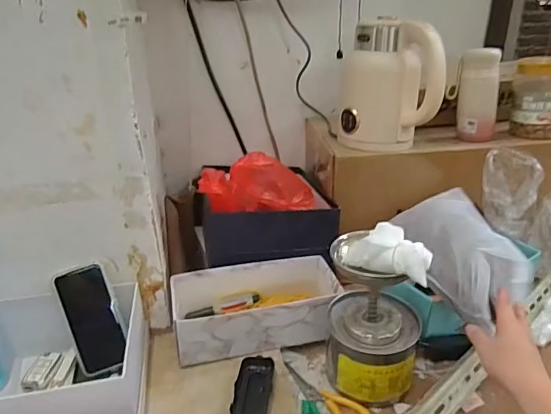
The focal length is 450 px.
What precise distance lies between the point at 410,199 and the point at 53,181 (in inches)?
28.15

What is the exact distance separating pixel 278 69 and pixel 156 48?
10.18 inches

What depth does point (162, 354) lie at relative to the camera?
748mm

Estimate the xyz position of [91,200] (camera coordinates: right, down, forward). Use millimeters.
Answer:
(-268, -9, 657)

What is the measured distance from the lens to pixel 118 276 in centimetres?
72.4

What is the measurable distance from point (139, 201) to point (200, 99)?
0.354m

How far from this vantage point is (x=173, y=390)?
0.679 m

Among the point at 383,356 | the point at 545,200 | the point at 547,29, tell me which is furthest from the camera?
the point at 547,29

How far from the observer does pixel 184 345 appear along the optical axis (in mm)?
701

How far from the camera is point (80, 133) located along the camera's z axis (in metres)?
0.607

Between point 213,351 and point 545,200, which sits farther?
point 545,200

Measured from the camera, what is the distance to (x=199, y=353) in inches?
28.23

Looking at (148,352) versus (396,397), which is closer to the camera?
(396,397)

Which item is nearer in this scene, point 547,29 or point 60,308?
point 60,308

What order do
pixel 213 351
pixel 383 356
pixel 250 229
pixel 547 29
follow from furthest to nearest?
pixel 547 29
pixel 250 229
pixel 213 351
pixel 383 356

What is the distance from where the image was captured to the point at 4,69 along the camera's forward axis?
0.554m

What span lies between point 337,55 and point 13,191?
668 mm

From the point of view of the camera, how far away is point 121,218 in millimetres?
684

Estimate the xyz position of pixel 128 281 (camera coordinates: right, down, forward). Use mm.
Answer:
(-237, 119, 731)

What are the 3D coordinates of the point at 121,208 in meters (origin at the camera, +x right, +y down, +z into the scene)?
(-0.229, 0.002, 0.673)

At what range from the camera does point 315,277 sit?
32.96 inches

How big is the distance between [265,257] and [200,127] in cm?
32.9

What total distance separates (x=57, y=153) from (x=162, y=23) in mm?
397
